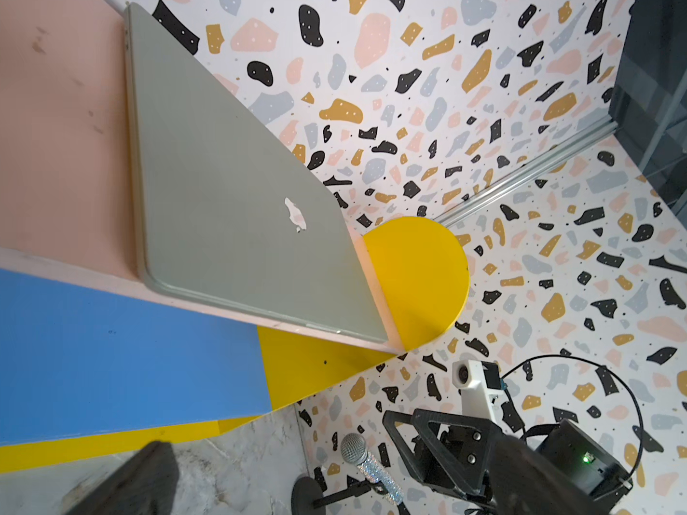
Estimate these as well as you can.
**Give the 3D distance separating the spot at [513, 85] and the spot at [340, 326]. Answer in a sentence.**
The distance is about 528 millimetres.

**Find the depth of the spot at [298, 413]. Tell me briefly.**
Close to 843 millimetres.

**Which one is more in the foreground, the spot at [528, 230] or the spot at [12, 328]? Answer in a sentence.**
The nearer one is the spot at [12, 328].

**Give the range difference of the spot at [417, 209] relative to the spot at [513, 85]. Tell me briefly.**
Roughly 200 millimetres farther from the camera.

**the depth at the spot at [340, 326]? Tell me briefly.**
Maybe 277 millimetres.

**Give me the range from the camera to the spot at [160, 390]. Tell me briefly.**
Looks like 399 millimetres.

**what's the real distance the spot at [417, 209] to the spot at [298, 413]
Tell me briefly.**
About 576 millimetres apart.

